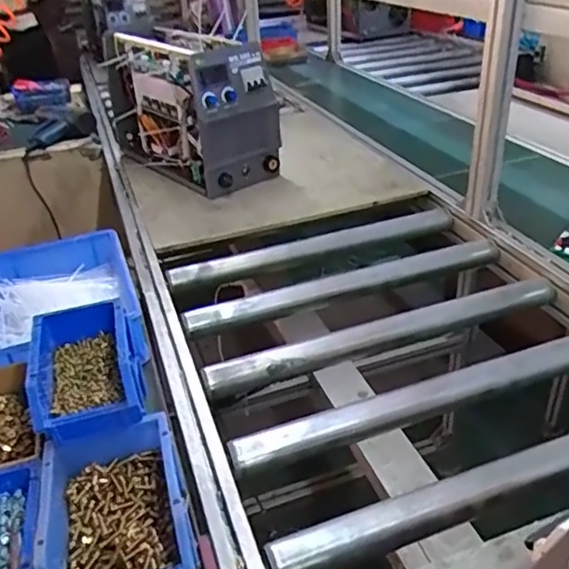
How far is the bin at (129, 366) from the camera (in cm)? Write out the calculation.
Edges: (87, 305), (86, 435)
Physical size ≈ 14.1 cm
Size in the image = √((87 − 86)² + (435 − 305)²) = 130 px
Focal length ≈ 590 px
Distance = focal length × physical size / size in the image = 590 × 14.1 / 130 = 64.0 cm
